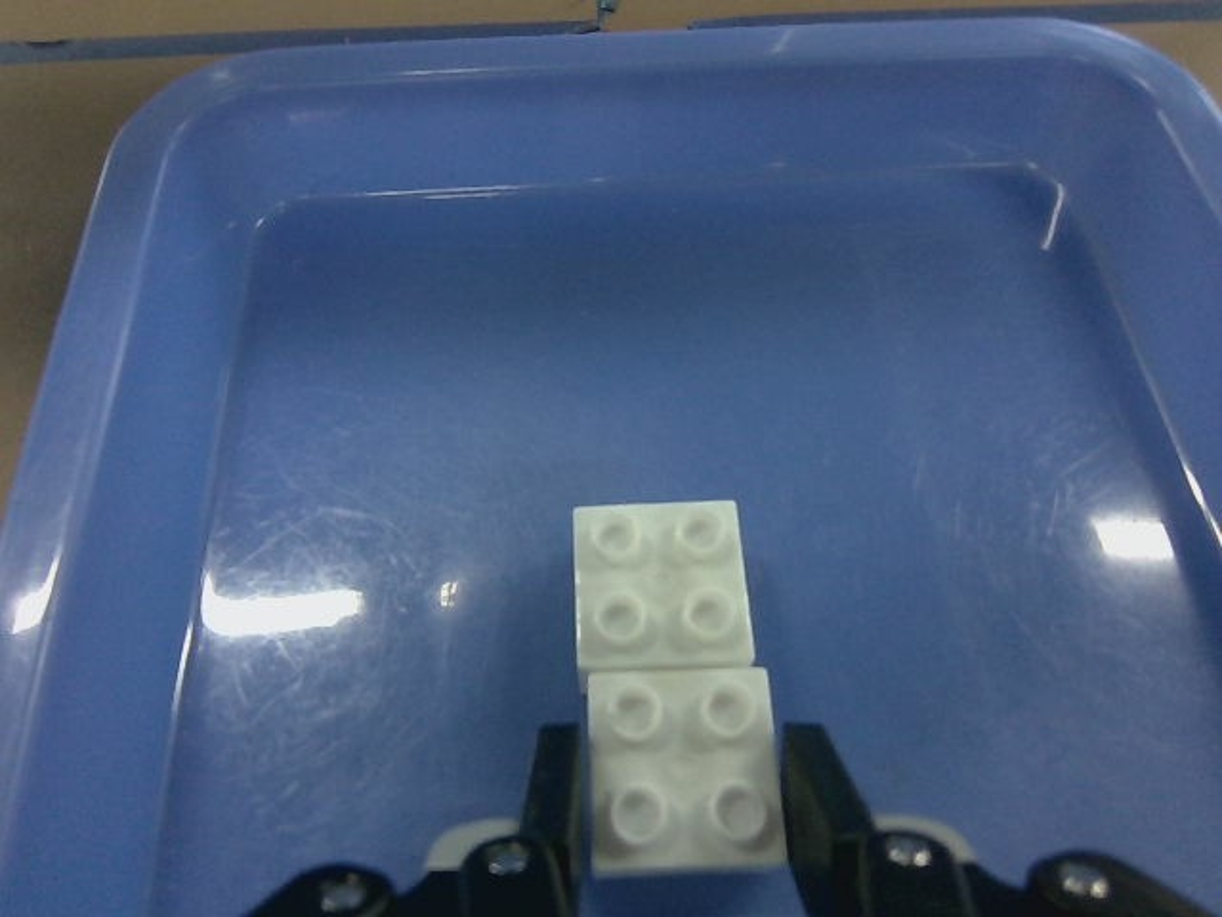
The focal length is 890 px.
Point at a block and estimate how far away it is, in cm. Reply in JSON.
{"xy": [684, 791], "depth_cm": 14.4}
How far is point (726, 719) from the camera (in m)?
0.15
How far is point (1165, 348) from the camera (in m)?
0.20
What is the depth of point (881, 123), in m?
0.24
